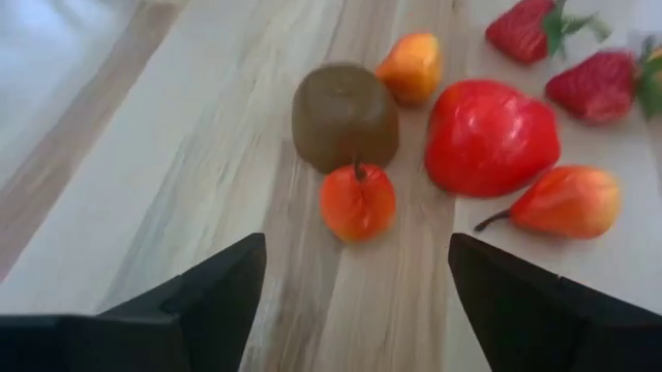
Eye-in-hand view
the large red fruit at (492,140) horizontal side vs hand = Right
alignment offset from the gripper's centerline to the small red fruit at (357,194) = Left: 0.1 cm, then up: 1.1 cm
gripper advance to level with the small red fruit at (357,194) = 1.9 cm
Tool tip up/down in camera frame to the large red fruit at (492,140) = Up
